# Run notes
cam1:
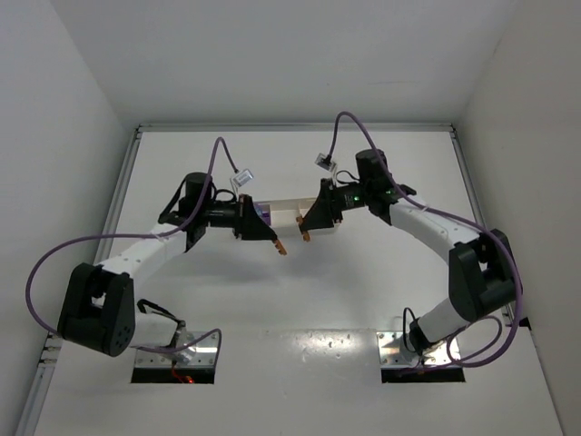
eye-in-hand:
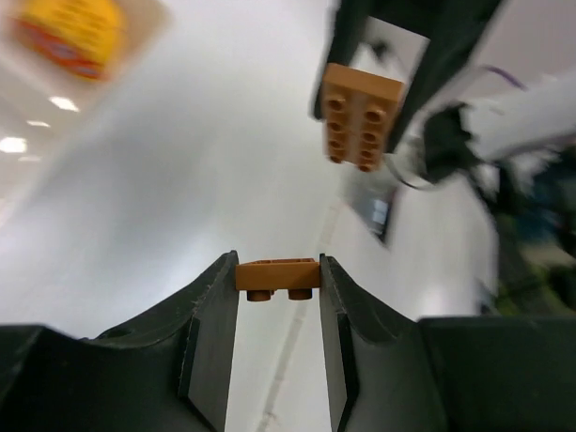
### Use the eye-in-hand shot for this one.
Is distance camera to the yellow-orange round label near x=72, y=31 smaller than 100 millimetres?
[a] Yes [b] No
[b]

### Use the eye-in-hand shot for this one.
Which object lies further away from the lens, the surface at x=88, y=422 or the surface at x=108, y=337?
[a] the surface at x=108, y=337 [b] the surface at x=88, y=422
[a]

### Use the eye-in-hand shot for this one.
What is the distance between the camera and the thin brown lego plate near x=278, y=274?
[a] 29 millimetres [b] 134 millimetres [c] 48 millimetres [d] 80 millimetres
[b]

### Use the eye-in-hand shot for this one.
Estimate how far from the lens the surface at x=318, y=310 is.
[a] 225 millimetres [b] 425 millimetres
[b]

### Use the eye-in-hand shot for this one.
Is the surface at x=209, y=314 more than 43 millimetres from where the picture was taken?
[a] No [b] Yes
[b]

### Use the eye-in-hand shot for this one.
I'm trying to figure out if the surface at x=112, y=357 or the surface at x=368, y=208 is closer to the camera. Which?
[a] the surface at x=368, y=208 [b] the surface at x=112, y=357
[b]

